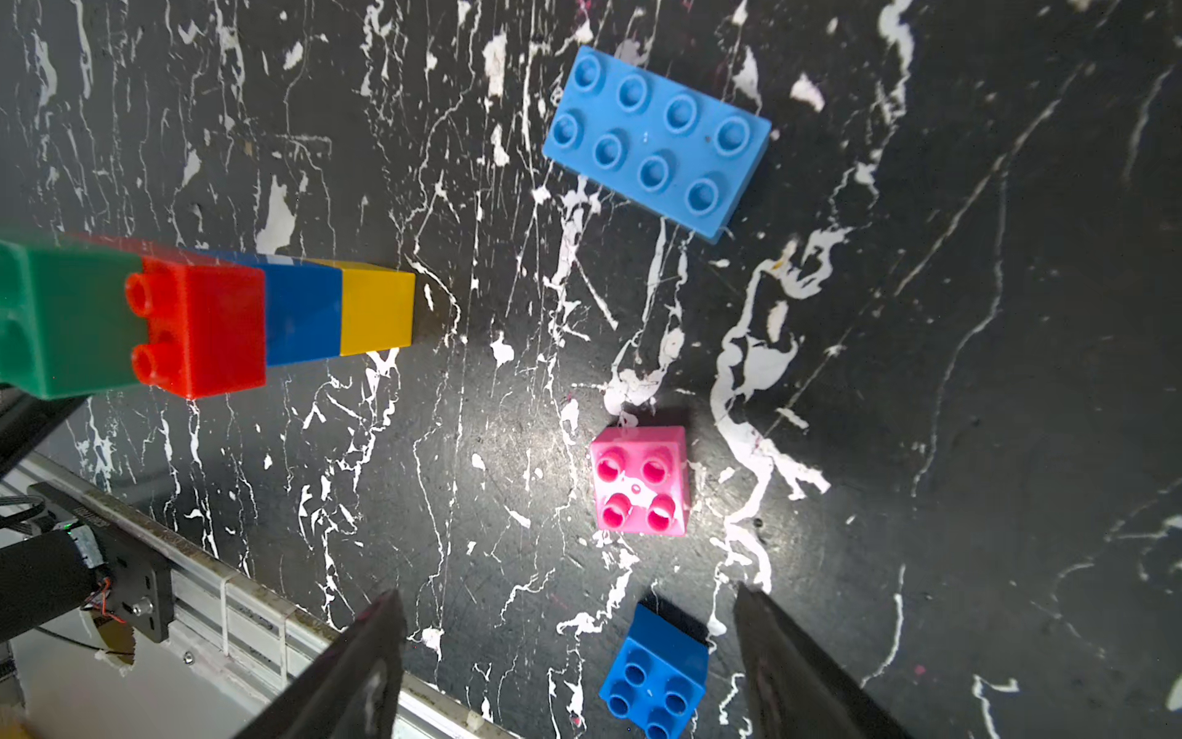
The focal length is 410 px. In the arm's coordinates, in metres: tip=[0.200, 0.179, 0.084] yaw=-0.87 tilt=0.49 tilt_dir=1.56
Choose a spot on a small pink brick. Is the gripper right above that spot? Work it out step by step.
Small pink brick: at (638, 457)
Going straight down, the gripper lands at: (635, 507)
Offset right in the picture ≈ 0.000 m
Offset up in the picture ≈ 0.017 m
Picture right, in the arm's axes = (cos(yaw), sin(yaw)) = (cos(-0.87), sin(-0.87)) = (0.645, -0.764)
Picture up, in the arm's axes = (-sin(yaw), cos(yaw)) = (0.764, 0.645)
Move = offset right · picture right + offset up · picture up = 0.000 · (0.645, -0.764) + 0.017 · (0.764, 0.645) = (0.013, 0.011) m
New position = tip + move = (0.200, 0.179) + (0.013, 0.011) = (0.213, 0.190) m
Distance to move = √(0.013² + 0.011²) = 0.017 m
Lined up (within 0.02 m)? 0.017 < 0.02, so yes
